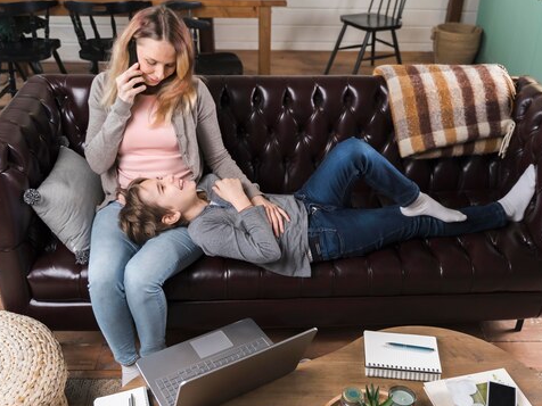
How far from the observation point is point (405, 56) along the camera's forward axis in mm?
5143

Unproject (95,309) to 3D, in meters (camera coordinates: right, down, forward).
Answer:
(-0.54, 0.33, 1.89)

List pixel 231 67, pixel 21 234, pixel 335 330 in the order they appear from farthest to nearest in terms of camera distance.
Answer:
pixel 231 67 > pixel 335 330 > pixel 21 234

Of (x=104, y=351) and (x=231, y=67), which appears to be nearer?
(x=104, y=351)

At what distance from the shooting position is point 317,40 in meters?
5.17

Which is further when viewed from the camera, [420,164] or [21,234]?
[420,164]

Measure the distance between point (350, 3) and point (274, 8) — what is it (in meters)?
0.62

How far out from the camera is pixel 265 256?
1.90 metres

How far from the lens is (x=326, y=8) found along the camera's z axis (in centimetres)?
502

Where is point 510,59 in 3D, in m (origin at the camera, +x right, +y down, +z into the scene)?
(1.68, -1.01, 4.21)

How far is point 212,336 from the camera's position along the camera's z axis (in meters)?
1.72

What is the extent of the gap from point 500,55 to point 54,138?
11.1 ft

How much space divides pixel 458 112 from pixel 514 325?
85 centimetres

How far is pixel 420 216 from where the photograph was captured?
210 cm

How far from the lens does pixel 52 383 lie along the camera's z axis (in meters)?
1.68

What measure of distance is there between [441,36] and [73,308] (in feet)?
11.8

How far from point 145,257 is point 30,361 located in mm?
429

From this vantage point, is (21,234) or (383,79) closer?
(21,234)

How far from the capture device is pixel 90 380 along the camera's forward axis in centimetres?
206

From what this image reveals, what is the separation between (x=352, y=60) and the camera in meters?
5.03

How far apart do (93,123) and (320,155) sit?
2.85ft

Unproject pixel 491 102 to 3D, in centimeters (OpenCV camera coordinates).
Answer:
(85, -39, 233)

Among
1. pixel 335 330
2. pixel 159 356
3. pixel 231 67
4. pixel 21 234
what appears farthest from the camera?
pixel 231 67
